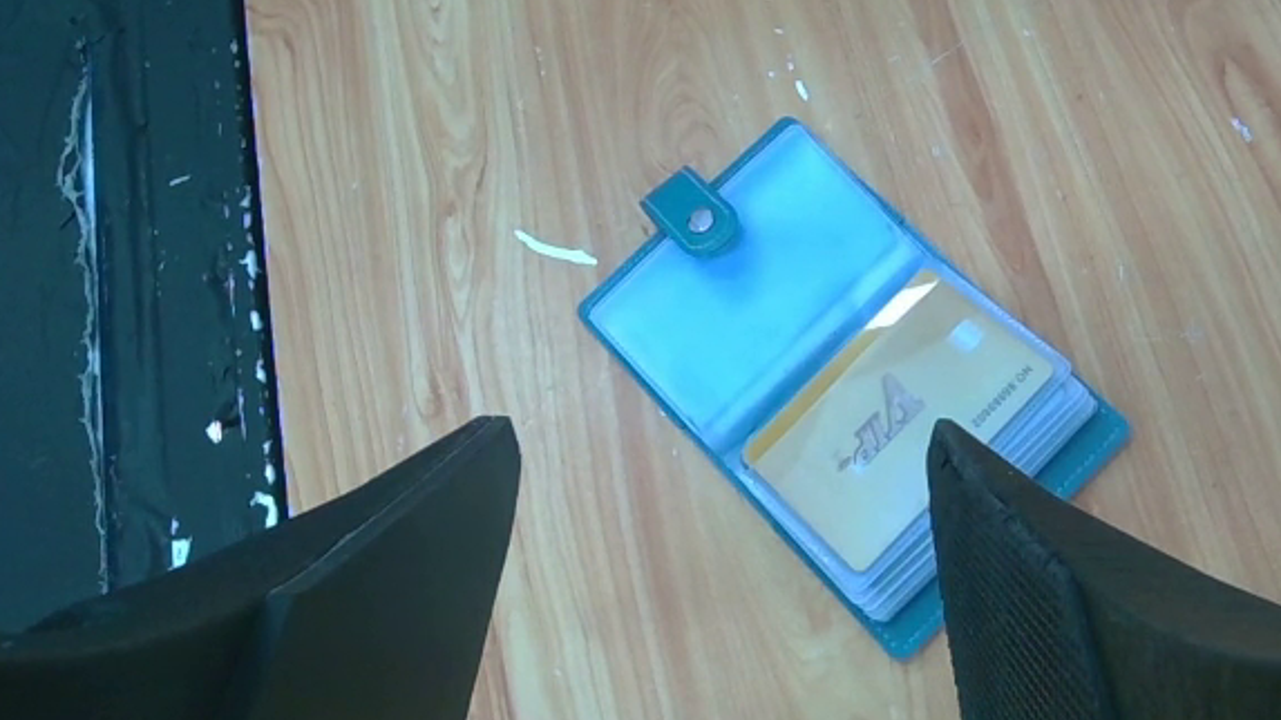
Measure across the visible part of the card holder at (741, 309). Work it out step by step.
True size ≈ 10.0 cm
Opposite edges: (727, 477), (945, 259)
Apparent size = √((945 − 727)² + (477 − 259)²) = 308 px
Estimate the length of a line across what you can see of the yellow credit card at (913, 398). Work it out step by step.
True size ≈ 8.5 cm
Opposite edges: (799, 512), (994, 318)
Apparent size = √((994 − 799)² + (512 − 318)²) = 275 px
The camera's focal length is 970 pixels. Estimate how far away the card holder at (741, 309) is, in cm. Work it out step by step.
Depth = focal length × true size / apparent size = 970 × 10.0 / 308 = 31.5 cm
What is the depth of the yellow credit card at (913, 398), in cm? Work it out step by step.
Depth = focal length × true size / apparent size = 970 × 8.5 / 275 = 30.0 cm
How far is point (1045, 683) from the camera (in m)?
0.086
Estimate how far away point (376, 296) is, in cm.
35.2
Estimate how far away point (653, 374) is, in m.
0.315
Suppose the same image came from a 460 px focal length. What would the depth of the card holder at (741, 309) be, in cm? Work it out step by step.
Depth = focal length × true size / apparent size = 460 × 10.0 / 308 = 14.9 cm
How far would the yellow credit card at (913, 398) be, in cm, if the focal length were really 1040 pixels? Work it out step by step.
Depth = focal length × true size / apparent size = 1040 × 8.5 / 275 = 32.1 cm
